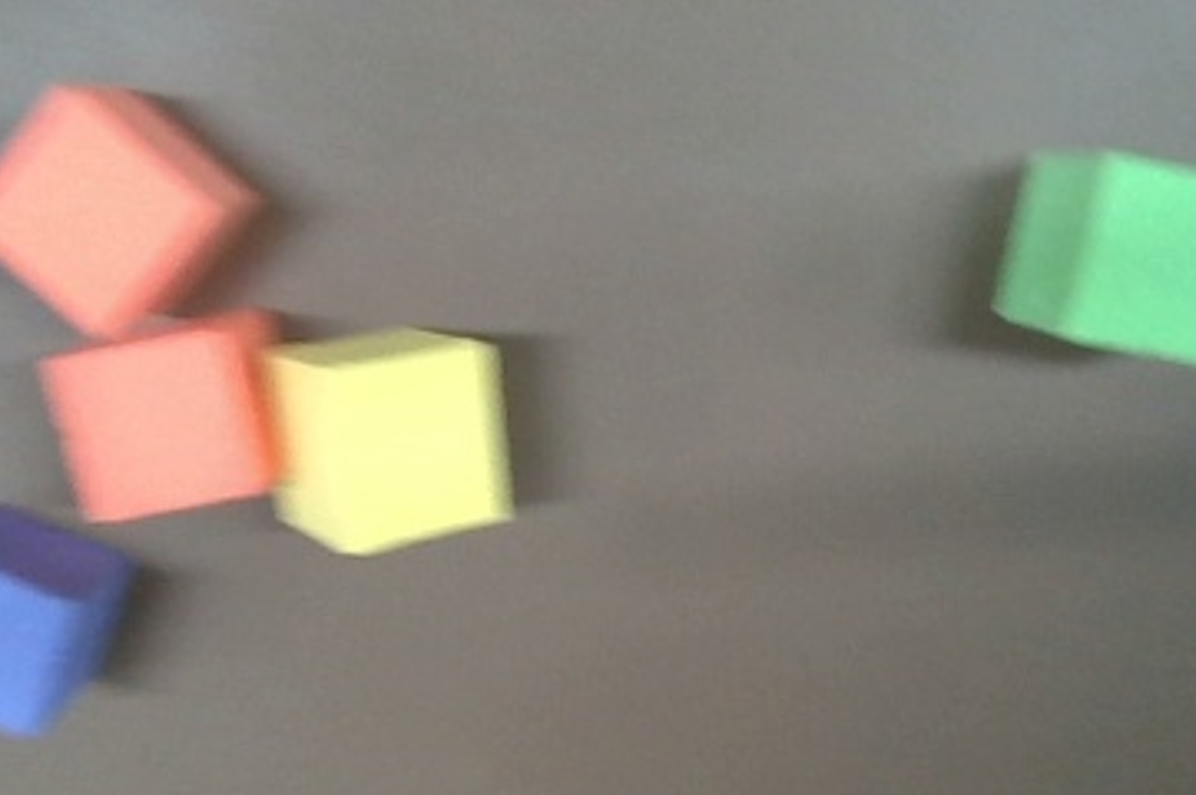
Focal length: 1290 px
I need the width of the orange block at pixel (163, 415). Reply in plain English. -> About 72 mm.
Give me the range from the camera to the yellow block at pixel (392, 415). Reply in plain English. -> 428 mm, roughly.
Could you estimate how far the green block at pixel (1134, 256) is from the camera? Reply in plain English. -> Maybe 422 mm.
